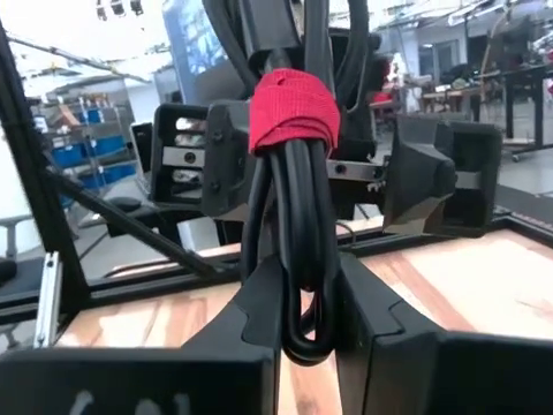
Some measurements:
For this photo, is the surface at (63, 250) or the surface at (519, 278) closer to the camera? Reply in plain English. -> The surface at (519, 278), I think.
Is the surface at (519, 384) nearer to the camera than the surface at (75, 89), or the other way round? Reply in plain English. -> That would be the surface at (519, 384).
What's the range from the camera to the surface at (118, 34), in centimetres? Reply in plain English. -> Depth: 444.5 centimeters.
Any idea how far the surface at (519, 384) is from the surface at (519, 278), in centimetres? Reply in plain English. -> I get 54.2 centimeters.
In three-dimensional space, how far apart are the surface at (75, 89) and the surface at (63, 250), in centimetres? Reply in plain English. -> ~462.9 centimeters
